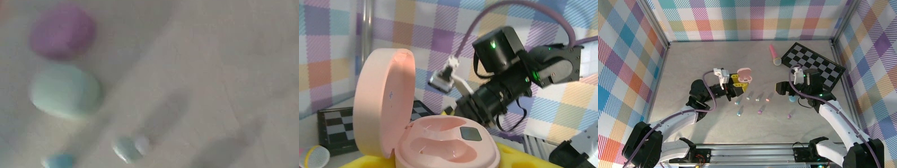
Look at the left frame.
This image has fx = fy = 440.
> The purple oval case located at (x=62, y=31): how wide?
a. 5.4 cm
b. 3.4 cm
a. 5.4 cm
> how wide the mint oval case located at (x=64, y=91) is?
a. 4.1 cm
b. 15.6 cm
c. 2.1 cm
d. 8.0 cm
a. 4.1 cm
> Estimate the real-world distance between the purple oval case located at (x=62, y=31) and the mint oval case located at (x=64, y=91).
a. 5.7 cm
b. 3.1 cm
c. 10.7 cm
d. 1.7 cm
a. 5.7 cm
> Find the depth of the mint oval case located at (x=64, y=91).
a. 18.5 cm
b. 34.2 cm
b. 34.2 cm
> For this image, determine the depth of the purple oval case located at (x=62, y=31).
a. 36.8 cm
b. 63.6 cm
a. 36.8 cm
